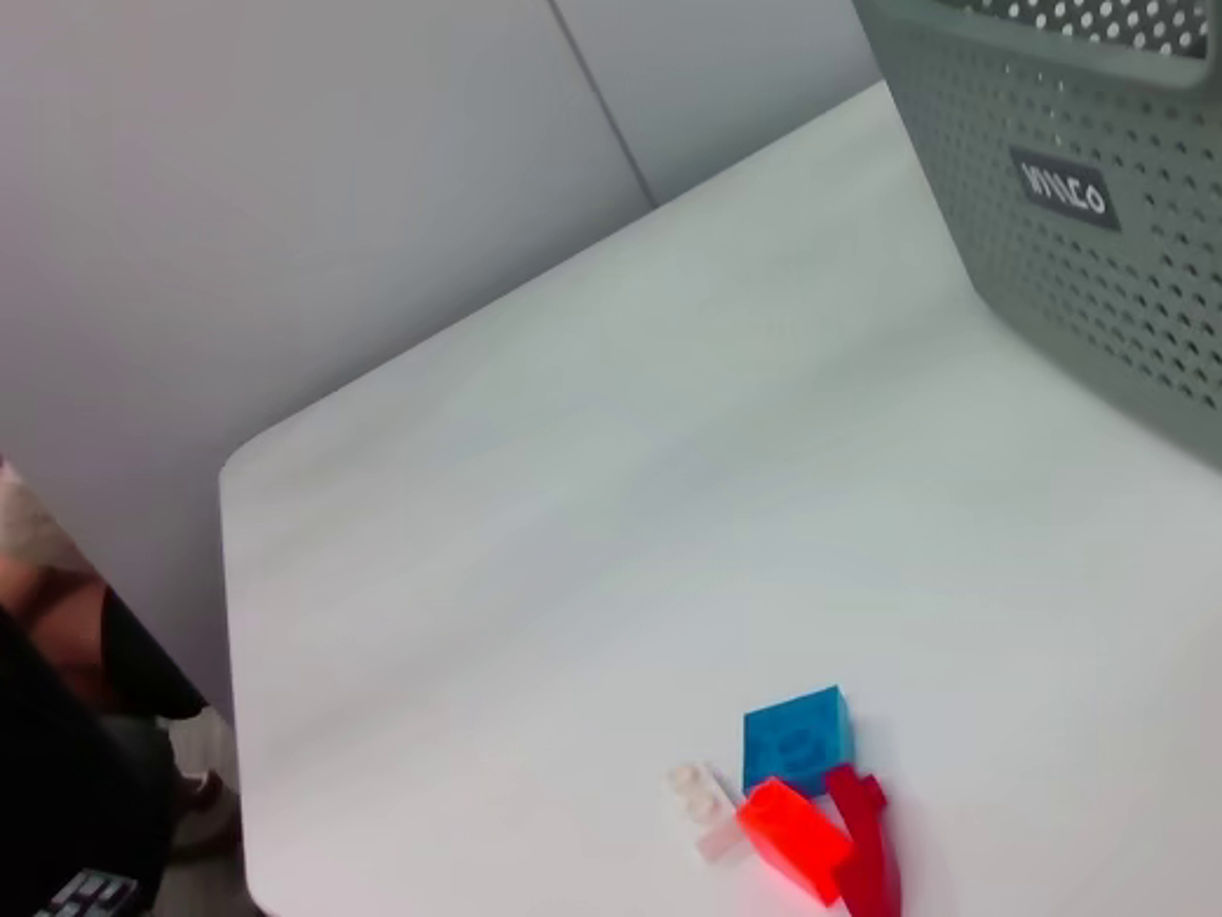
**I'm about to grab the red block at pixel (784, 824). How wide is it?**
2 centimetres.

